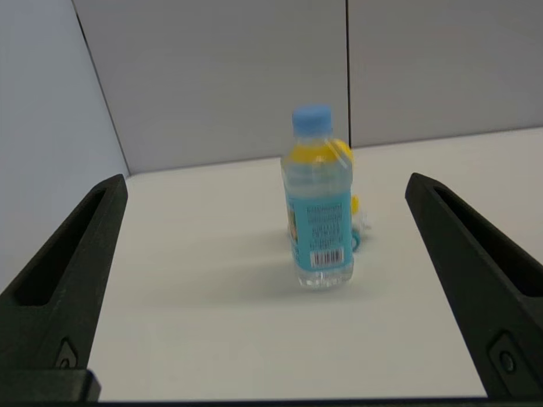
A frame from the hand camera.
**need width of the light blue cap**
0.032 metres

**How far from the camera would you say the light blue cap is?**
0.302 metres

